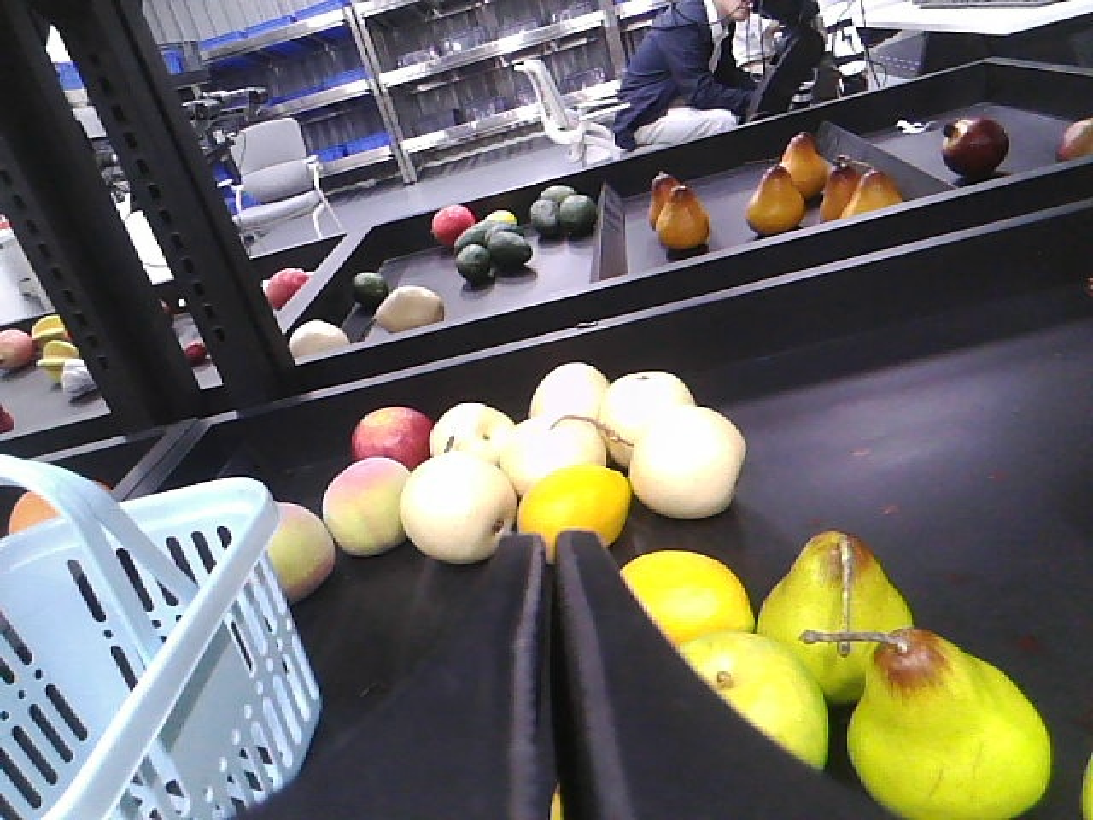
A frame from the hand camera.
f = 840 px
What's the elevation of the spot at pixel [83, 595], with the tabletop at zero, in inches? Around 4.1 inches
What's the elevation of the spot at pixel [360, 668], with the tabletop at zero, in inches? Around 0.0 inches
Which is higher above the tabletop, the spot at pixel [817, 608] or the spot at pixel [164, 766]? The spot at pixel [164, 766]
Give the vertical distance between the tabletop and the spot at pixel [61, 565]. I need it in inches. Around 5.0 inches
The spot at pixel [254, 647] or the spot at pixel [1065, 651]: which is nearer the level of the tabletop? The spot at pixel [1065, 651]
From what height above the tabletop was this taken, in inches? Around 14.0 inches
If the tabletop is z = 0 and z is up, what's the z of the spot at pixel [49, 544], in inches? Around 5.7 inches
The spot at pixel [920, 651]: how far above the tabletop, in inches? Around 3.5 inches
